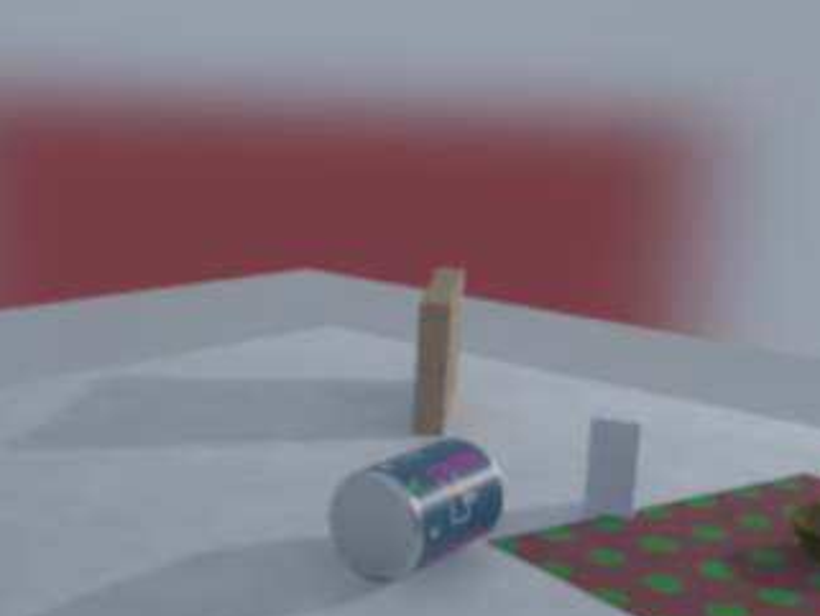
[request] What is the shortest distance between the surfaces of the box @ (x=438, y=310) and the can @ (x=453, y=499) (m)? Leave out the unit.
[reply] 0.24
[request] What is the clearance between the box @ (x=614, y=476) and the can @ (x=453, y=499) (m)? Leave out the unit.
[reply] 0.11
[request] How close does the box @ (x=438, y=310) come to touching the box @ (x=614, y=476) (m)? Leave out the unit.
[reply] 0.19
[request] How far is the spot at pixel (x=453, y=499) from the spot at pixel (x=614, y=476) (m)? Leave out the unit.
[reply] 0.19
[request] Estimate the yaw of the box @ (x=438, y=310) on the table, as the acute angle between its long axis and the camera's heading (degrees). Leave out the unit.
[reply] 5
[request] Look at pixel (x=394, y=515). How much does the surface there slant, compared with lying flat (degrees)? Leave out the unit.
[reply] 89
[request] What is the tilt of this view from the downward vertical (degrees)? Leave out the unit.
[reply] 80
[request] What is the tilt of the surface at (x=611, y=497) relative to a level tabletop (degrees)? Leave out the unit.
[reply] 90
